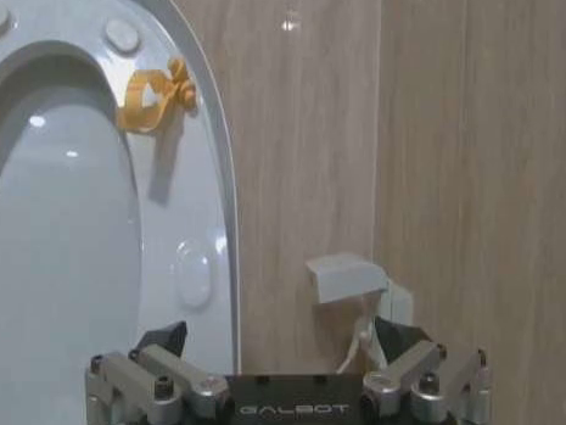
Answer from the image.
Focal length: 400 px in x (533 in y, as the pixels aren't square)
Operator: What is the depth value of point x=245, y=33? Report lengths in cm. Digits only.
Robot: 70.0
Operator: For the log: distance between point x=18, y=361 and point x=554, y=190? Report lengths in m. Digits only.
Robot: 0.548
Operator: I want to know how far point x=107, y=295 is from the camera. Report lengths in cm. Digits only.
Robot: 39.4
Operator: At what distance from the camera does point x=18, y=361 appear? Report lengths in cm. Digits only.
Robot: 36.5
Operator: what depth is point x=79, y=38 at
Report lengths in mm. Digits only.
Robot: 392
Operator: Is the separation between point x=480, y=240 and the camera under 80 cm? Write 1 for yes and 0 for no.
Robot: 1
